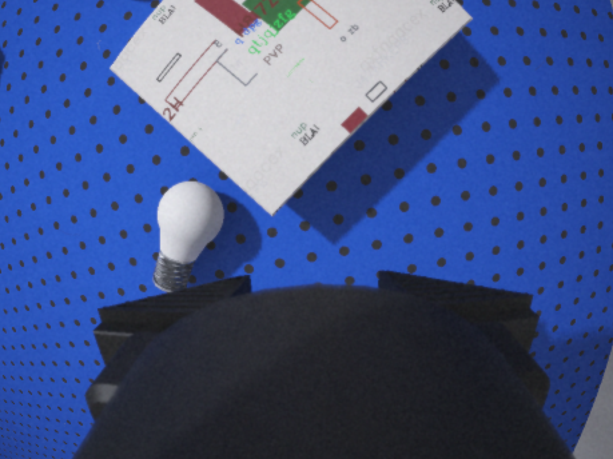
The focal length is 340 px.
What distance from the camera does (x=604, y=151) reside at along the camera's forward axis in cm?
13.5

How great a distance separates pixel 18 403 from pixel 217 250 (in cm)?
27.0

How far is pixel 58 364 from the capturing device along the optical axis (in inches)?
7.27

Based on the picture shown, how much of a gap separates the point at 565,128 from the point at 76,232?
10.28 inches

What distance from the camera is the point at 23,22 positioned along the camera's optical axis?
0.125 metres

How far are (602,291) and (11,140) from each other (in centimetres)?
37.0

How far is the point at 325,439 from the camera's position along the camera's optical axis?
0.018 metres

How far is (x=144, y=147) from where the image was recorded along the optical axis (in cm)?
14.5

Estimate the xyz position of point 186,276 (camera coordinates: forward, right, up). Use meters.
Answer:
(0.145, -0.053, -0.021)

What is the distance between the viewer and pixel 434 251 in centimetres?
15.3

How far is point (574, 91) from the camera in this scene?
0.128 metres

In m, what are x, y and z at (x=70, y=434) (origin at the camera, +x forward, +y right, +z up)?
(0.207, -0.204, -0.173)

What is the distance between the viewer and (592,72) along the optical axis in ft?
0.407
